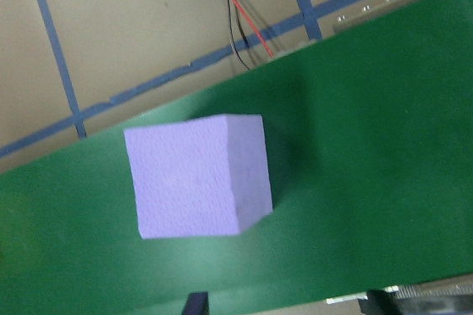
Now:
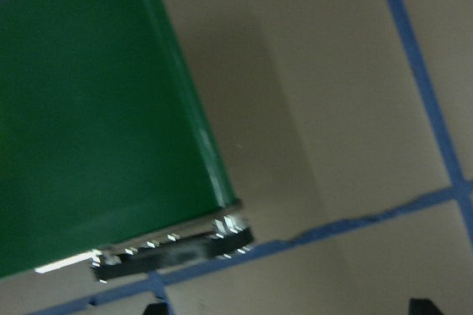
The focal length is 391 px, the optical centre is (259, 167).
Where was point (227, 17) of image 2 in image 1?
out of view
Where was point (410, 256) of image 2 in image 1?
out of view
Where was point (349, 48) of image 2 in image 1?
out of view
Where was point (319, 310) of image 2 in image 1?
out of view
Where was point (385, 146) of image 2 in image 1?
out of view
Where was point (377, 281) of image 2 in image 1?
out of view
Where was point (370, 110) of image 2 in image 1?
out of view
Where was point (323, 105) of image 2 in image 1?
out of view
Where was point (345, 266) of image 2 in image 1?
out of view
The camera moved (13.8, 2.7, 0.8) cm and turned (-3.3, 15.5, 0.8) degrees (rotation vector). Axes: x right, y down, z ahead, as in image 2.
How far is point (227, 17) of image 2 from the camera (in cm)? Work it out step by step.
In image 1: out of view, so can't triangulate
Estimated depth ≈ 28.2 cm
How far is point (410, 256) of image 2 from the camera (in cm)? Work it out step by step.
In image 1: out of view, so can't triangulate
Estimated depth ≈ 30.0 cm
